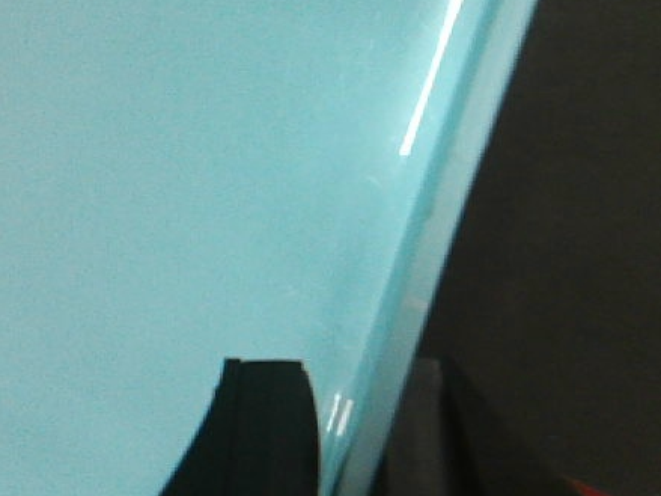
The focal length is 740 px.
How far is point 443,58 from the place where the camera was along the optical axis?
0.18m

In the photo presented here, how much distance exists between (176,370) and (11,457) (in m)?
0.05

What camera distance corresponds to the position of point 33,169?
0.20 meters

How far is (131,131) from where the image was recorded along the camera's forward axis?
19.9cm

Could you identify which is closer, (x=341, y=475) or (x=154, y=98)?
(x=341, y=475)

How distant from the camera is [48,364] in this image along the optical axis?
8.18 inches

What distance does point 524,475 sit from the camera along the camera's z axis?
0.08 m

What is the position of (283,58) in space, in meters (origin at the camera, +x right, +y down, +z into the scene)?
(-0.012, -0.050, 0.193)

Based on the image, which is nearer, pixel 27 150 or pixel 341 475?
pixel 341 475

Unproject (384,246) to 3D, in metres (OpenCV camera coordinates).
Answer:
(0.014, 0.000, 0.197)

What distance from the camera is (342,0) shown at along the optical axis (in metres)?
0.19

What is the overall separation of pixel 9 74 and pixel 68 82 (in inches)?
0.69

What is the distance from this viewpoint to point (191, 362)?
8.11 inches

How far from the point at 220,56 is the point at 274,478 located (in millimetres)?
138

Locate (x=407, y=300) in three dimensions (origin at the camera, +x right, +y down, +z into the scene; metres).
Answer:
(0.012, 0.008, 0.117)

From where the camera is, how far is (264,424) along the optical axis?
92mm

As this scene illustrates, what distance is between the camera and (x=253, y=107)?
0.641ft

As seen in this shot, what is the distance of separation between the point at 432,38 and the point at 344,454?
0.403 feet

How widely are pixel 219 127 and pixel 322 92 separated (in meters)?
0.03

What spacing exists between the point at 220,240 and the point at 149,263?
0.067 feet

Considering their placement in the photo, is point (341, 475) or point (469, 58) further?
point (469, 58)
